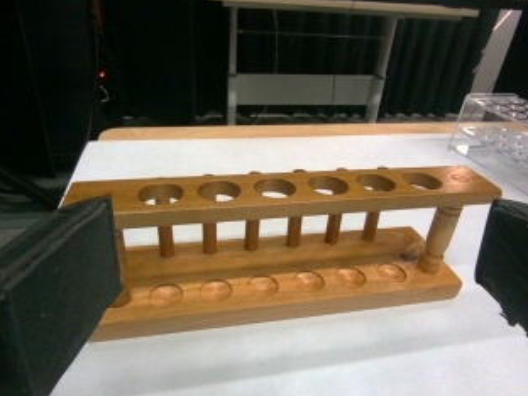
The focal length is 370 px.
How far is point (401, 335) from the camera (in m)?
0.225
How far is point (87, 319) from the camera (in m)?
0.075
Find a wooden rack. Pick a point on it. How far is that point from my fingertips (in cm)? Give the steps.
Where the fingertips would meet: pixel (293, 221), depth: about 11.4 cm
Wooden rack: pixel (214, 283), depth: about 23.3 cm
Forward = object depth - fingertip depth = 23.3 - 11.4 = 11.9 cm
Right of the fingertips: about -4.0 cm
Down from the fingertips: about 4.7 cm
Straight-line distance = sqrt(forward^2 + right^2 + down^2) = sqrt(11.9^2 + (-4.0)^2 + 4.7^2) = 13.4 cm
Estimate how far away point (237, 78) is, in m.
1.741
